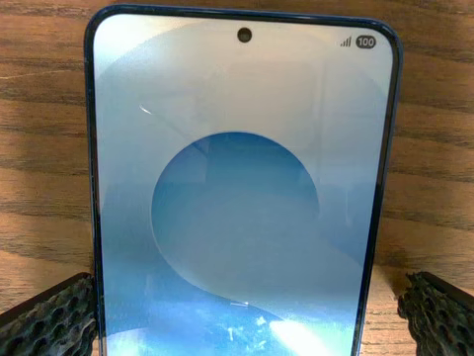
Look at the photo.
TCP lateral offset to the phone @ <241, 98> = left 0.1 centimetres
distance camera to the phone @ <241, 98> = 8.1 centimetres
Wrist-cam up/down from the gripper axis toward the phone @ <241, 98> = up
